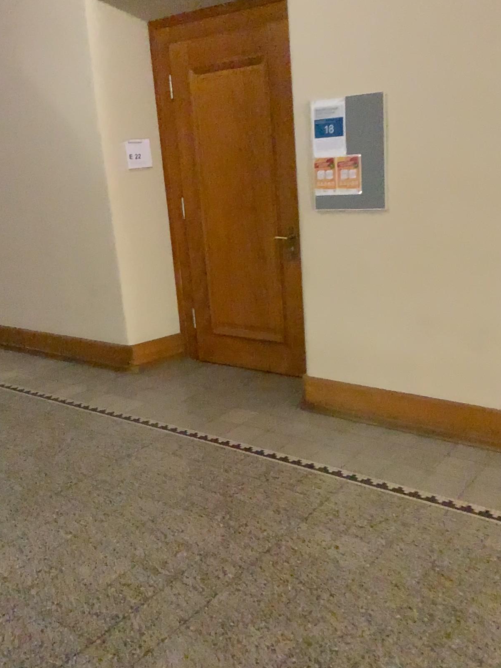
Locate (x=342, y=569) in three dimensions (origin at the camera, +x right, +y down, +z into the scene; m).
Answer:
(0.35, 0.90, 2.55)

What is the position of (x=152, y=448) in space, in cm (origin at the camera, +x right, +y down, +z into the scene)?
(-55, 64, 374)

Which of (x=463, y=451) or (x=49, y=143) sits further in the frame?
(x=49, y=143)

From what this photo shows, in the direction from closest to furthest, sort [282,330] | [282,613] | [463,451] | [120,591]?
[282,613] → [120,591] → [463,451] → [282,330]

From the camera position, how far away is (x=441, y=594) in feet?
7.76

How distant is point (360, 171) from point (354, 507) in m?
1.73

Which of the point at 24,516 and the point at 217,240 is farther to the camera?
the point at 217,240

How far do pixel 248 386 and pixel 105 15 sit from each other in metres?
2.78

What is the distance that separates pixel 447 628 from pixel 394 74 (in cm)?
250

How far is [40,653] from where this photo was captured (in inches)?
88.2

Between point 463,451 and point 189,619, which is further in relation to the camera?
point 463,451

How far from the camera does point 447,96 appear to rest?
3123 millimetres

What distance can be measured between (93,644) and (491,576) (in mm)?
1434

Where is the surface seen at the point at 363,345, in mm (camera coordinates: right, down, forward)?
(652, 67, 3793)

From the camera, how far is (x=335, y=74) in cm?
345

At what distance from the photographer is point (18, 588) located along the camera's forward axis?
2592 millimetres

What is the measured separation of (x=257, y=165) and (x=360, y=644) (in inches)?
126

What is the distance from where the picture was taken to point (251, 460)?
350cm

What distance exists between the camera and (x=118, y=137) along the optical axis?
188 inches

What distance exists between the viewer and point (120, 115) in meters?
4.76

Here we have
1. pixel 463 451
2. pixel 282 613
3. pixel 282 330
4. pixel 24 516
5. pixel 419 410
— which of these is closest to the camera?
pixel 282 613

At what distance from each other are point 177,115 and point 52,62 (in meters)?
0.96

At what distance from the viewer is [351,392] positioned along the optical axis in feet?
12.8
